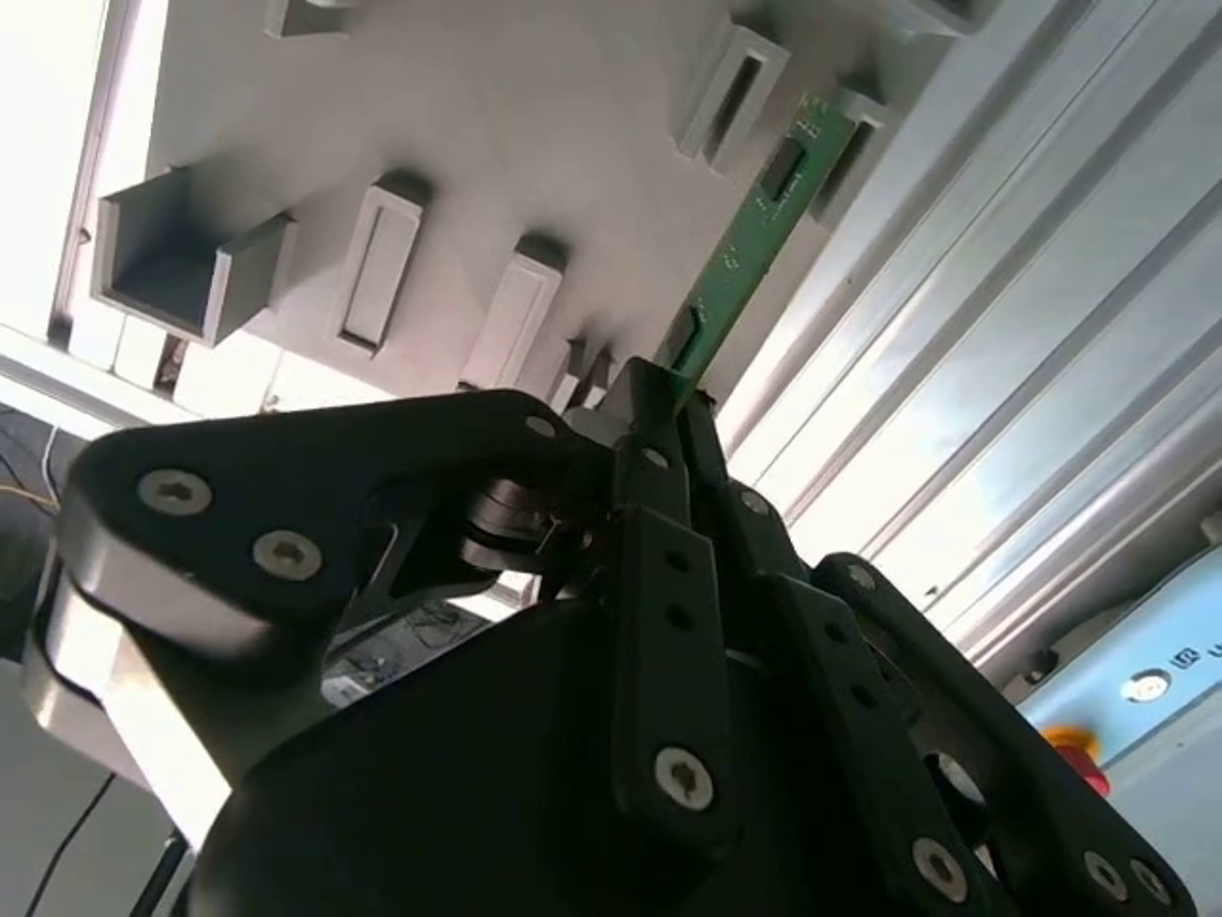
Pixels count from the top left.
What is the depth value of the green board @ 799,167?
I'd estimate 15.0cm.

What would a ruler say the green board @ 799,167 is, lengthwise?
It comes to about 6.0cm.

